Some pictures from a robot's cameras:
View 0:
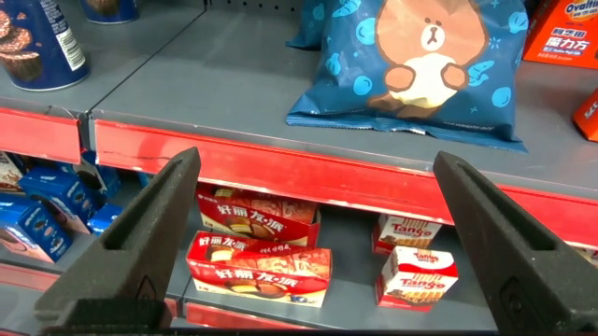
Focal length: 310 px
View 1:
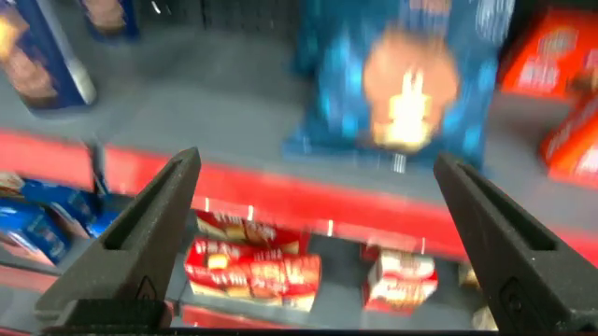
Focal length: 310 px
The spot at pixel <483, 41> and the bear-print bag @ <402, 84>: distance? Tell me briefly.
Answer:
The distance is about 9 cm.
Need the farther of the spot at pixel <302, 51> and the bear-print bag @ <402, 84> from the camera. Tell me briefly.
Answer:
The spot at pixel <302, 51>, it's more distant.
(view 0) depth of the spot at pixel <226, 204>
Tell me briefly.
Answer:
Roughly 59 cm.
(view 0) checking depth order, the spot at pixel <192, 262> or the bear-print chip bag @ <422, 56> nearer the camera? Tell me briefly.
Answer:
The bear-print chip bag @ <422, 56> is closer to the camera.
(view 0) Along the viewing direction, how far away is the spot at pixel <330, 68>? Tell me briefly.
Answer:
The spot at pixel <330, 68> sits about 26 cm away.
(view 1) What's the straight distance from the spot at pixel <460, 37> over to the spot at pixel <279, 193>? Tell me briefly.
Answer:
The distance is about 22 cm.
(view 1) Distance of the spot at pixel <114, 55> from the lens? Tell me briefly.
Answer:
41 cm or so.
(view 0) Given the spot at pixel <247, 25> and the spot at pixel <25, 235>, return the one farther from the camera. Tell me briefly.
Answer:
I think the spot at pixel <25, 235>.
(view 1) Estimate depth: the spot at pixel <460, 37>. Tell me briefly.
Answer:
The spot at pixel <460, 37> sits about 27 cm away.
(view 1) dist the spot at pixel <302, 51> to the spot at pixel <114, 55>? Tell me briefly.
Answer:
Straight line: 26 cm.
